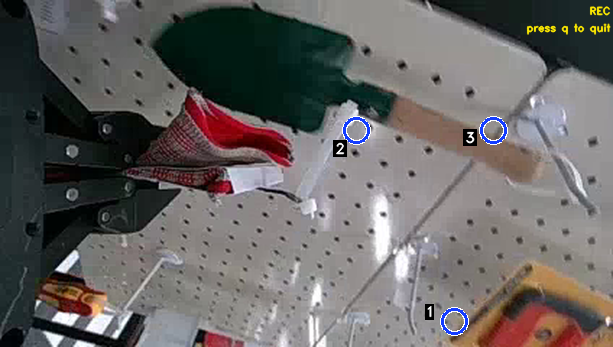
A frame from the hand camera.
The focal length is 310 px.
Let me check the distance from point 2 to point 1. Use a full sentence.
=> Point 1 lies at a distance from point 2 of about 12.4 in.
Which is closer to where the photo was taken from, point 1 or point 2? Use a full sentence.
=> Between point 1 and point 2, the one closer to the camera is point 2.
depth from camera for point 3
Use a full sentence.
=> From the viewpoint of this photo, point 3 is 9.8 in away.
